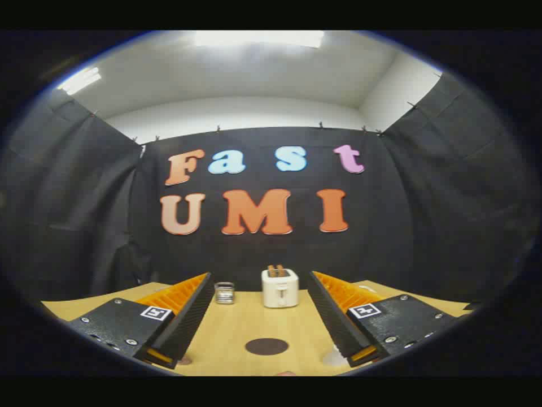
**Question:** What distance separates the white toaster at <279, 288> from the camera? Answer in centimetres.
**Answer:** 56.5 cm

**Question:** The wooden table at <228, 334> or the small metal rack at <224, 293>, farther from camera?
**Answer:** the small metal rack

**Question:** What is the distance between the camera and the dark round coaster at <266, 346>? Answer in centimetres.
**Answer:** 32.8 cm

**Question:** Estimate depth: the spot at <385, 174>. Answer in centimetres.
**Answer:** 97.2 cm

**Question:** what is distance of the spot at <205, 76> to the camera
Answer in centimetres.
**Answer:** 138.7 cm

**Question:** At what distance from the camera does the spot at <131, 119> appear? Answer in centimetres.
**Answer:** 153.6 cm

